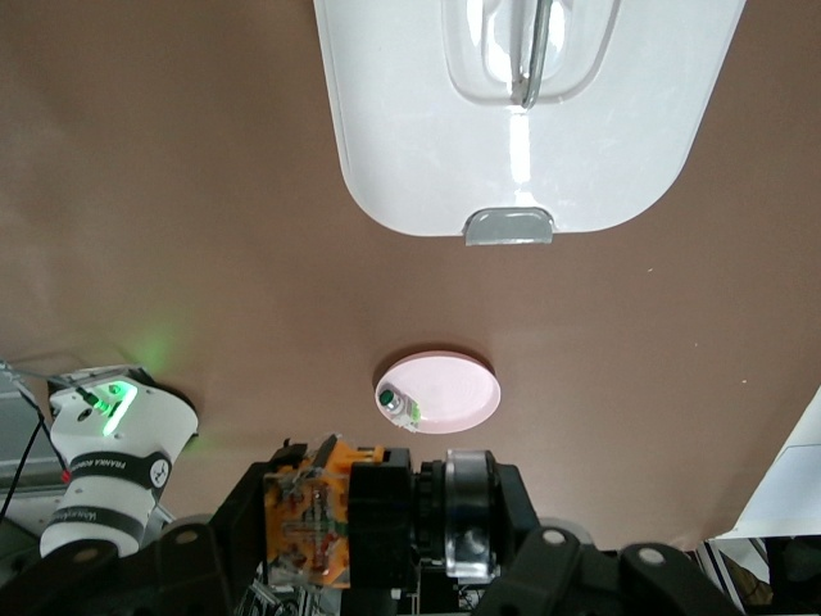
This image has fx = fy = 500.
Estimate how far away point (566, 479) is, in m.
0.932
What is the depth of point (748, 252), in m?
0.569
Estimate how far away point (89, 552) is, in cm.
10.2
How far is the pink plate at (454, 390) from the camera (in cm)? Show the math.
True span ≈ 18.3 cm
Opposite edges: (375, 392), (499, 392)
Span in the image = 499 - 375 = 124 px
Depth = focal length × true span / span in the image = 500 × 18.3 / 124 = 73.8 cm
